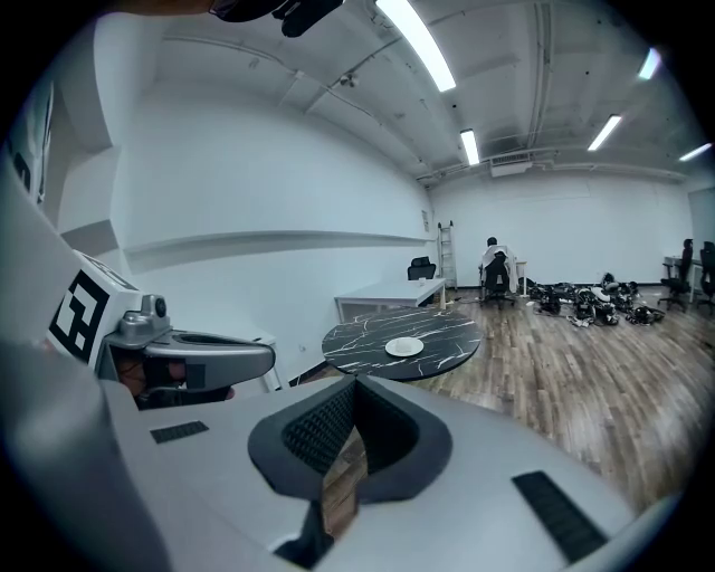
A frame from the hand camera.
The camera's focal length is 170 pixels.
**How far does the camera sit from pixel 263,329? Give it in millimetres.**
1312 millimetres.

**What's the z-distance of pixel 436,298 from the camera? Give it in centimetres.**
275.3 centimetres.

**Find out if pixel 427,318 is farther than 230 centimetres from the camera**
No.

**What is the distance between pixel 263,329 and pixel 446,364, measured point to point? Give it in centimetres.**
137.6 centimetres.

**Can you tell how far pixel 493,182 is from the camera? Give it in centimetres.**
309.1 centimetres.

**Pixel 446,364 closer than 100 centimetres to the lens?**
Yes.

